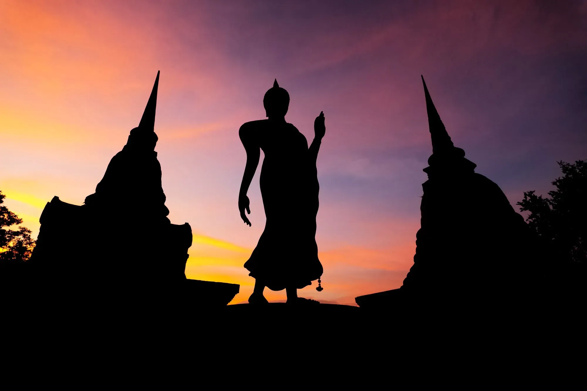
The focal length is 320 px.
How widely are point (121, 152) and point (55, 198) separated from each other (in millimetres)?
1192

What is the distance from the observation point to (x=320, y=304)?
169 inches

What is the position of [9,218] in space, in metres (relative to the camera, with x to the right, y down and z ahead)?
(-15.62, 1.26, 17.86)

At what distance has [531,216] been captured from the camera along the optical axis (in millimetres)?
18406

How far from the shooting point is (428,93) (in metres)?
5.76

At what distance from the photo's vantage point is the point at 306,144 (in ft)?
15.9

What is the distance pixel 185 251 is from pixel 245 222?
4.22ft

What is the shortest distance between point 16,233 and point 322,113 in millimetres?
20811

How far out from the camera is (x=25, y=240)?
18047 millimetres

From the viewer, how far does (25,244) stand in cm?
1792

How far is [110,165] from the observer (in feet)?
17.3

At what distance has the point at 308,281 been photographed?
4.43 metres

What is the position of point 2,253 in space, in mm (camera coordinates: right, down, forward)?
(-15040, 2991, 16812)

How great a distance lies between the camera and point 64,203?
185 inches

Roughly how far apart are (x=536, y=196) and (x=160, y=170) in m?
20.8

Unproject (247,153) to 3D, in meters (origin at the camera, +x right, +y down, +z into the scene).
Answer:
(-0.68, -0.63, 4.81)
